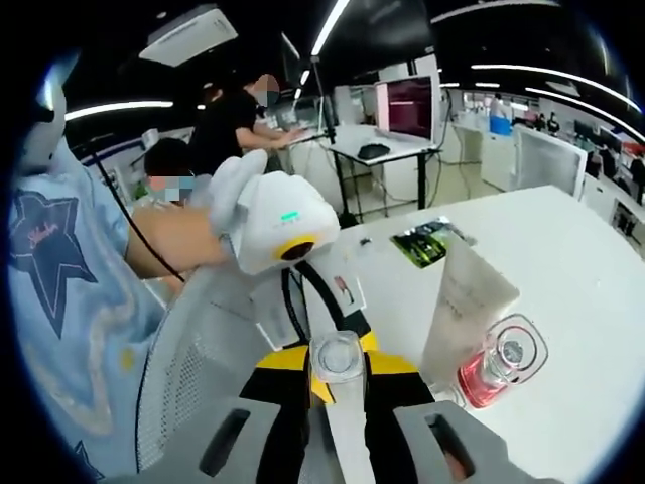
(1) Pixel (329, 213) is how far from the camera?
(a) 1.5 centimeters
(b) 3.1 centimeters
(c) 12.3 centimeters
(d) 6.2 centimeters
Solution: (c)
(2) What is the depth value of pixel (373, 232)?
(a) 47.5 centimeters
(b) 22.2 centimeters
(c) 101.5 centimeters
(d) 10.4 centimeters
Solution: (a)
(3) I need the depth offset of pixel (488, 162) relative to pixel (218, 187), please.
(a) 203.3 centimeters
(b) 102.4 centimeters
Solution: (a)
(4) Measure how far pixel (371, 363) and pixel (373, 232) are from each other.
(a) 26.3 centimeters
(b) 39.8 centimeters
Solution: (b)
